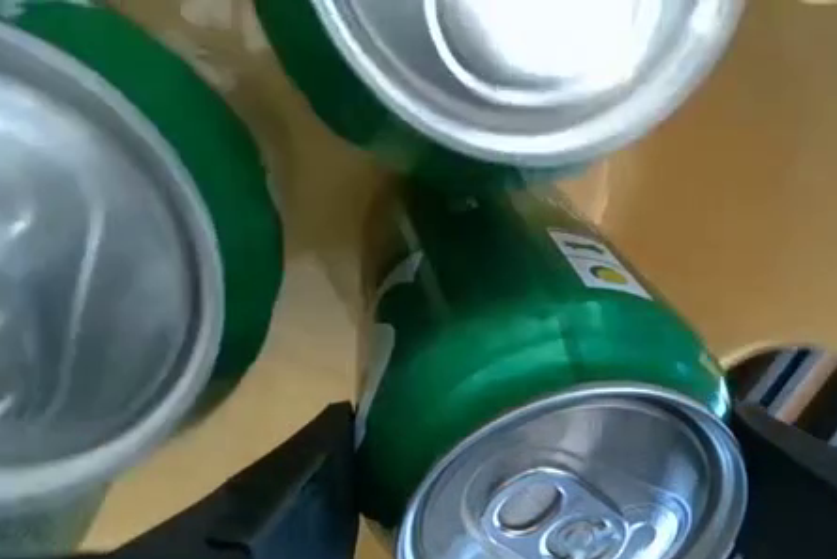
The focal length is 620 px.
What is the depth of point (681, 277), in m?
0.170
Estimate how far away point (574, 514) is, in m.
0.095
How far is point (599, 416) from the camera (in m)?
0.088
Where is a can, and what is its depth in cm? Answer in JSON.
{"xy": [553, 479], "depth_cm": 9.2}
